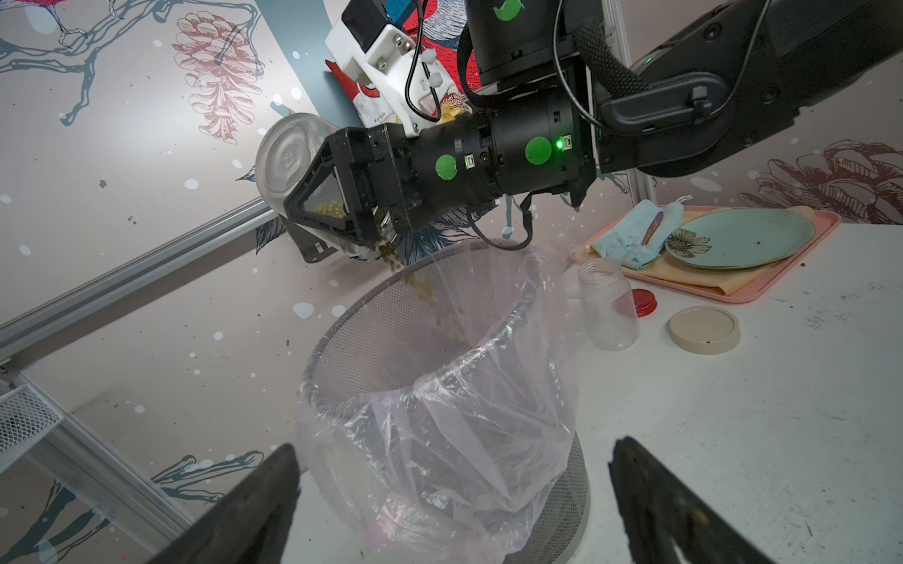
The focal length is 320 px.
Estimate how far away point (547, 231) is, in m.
0.790
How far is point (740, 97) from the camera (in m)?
0.141
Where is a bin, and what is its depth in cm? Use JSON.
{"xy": [342, 327], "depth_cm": 35.8}
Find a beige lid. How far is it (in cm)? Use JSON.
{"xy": [703, 329], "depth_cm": 45.3}
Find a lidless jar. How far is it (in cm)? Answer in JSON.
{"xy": [286, 156], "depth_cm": 24.9}
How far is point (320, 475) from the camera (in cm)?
21.4
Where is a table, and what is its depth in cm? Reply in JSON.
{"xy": [732, 415], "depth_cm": 36.2}
